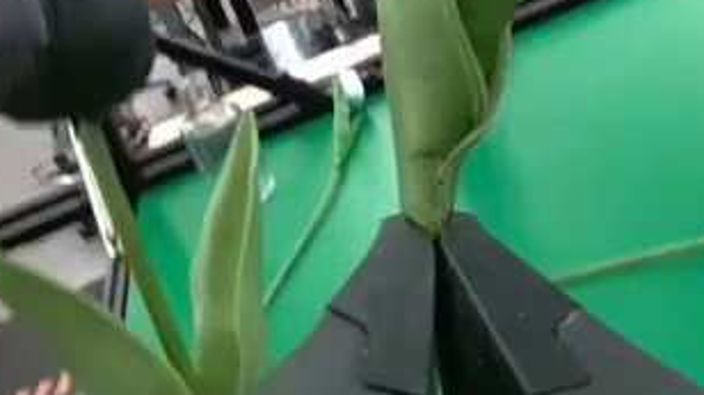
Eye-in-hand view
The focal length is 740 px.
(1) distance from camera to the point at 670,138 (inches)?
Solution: Roughly 21.5 in.
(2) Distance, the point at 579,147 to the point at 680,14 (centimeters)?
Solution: Roughly 22.5 cm.
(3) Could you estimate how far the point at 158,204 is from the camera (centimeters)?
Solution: Roughly 76.0 cm.
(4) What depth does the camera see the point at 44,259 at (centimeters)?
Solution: Roughly 75.3 cm.
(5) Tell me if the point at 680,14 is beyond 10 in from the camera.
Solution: Yes.
